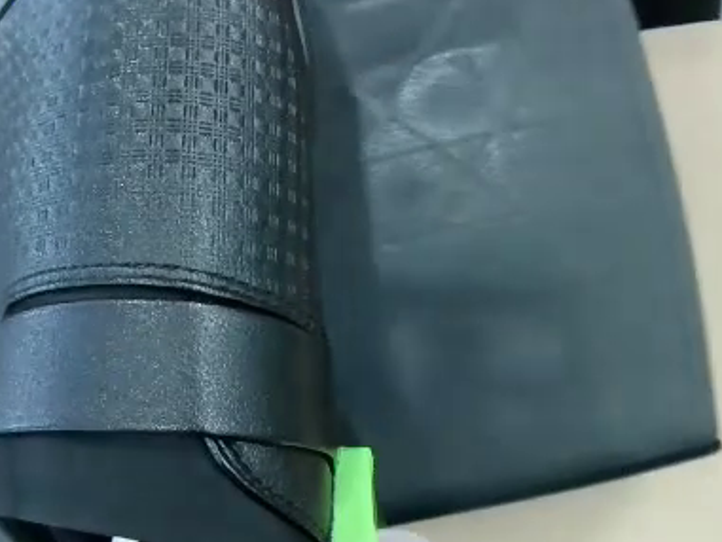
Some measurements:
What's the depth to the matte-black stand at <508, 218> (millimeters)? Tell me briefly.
The matte-black stand at <508, 218> appears at a camera distance of 255 millimeters.
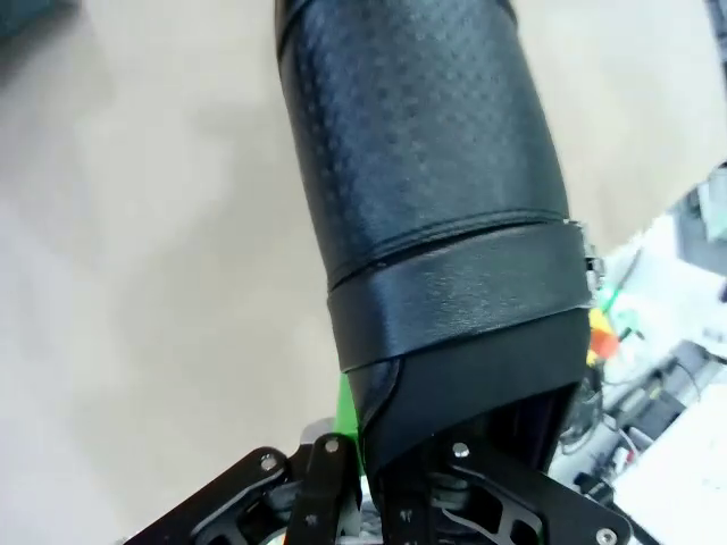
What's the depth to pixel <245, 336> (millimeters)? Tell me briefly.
Pixel <245, 336> appears at a camera distance of 301 millimeters.
